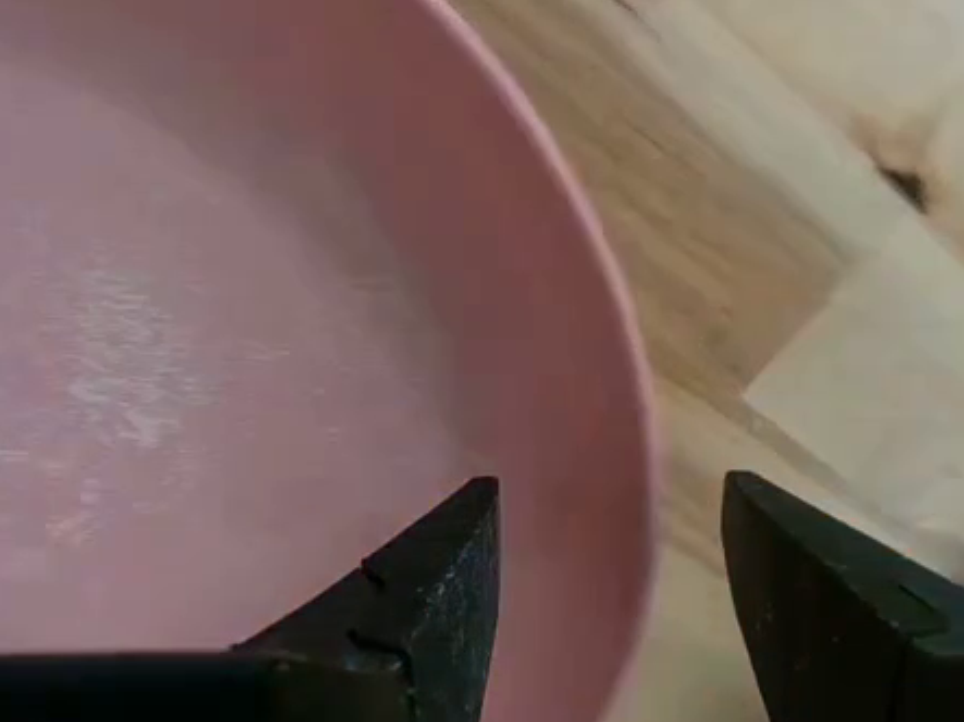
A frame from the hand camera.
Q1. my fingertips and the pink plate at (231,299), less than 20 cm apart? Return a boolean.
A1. true

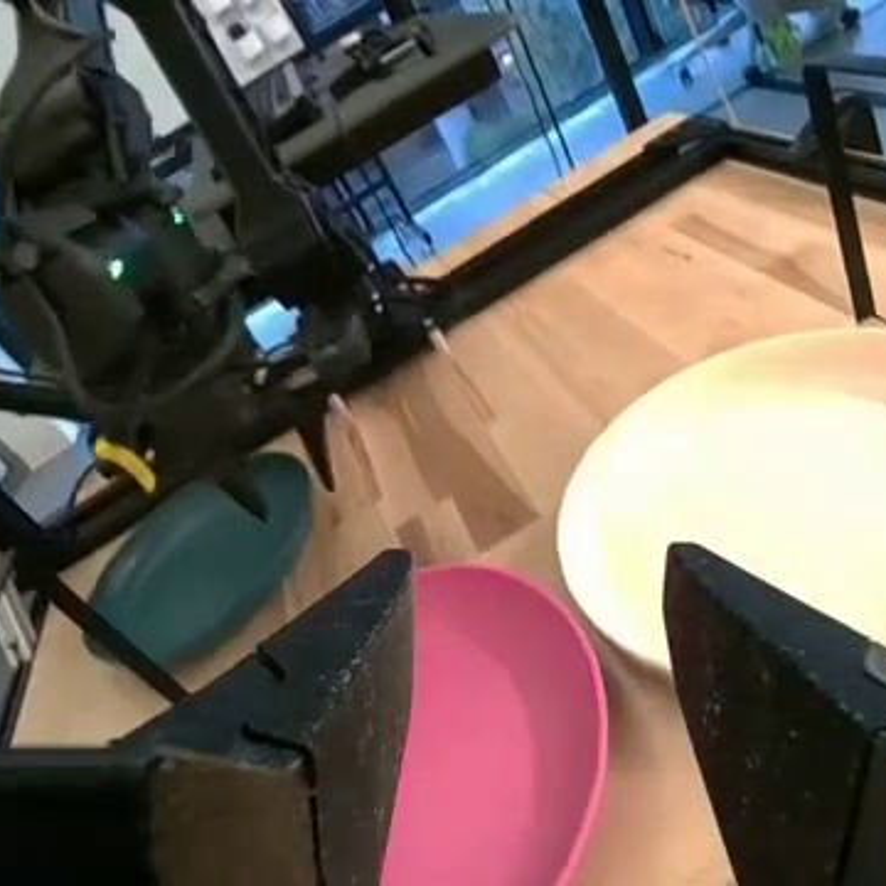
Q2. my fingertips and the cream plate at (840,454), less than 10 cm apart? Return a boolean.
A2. false

